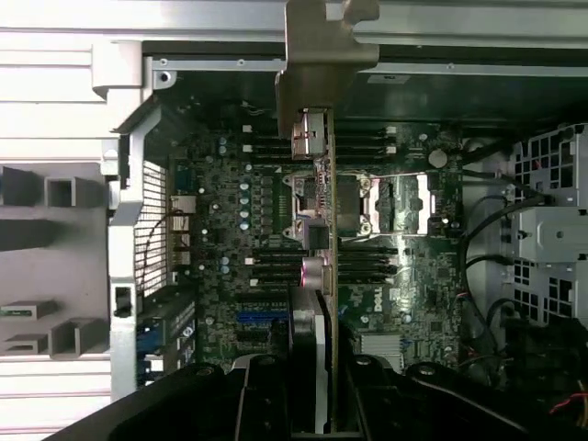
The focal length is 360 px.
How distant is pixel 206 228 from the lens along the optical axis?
0.380 meters

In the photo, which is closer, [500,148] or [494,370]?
[494,370]

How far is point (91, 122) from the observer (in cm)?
39.3

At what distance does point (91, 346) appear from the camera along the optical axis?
1.231 feet

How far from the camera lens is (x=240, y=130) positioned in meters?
0.379

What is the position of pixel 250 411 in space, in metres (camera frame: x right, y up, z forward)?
(-0.009, -0.041, 0.079)

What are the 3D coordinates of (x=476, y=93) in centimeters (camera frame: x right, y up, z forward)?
(14.5, 10.4, 28.5)

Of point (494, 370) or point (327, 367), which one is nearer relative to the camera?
point (327, 367)

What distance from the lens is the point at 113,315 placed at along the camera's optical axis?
9.08 inches

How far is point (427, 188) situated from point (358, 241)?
8.9 cm

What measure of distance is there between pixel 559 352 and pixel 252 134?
1.149 ft

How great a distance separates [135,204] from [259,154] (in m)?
0.163

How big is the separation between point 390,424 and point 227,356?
33.8 cm

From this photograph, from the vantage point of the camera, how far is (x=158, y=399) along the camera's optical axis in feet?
0.278

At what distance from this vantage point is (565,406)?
1.053ft

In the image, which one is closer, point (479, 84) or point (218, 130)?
point (479, 84)

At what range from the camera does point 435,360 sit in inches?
15.34
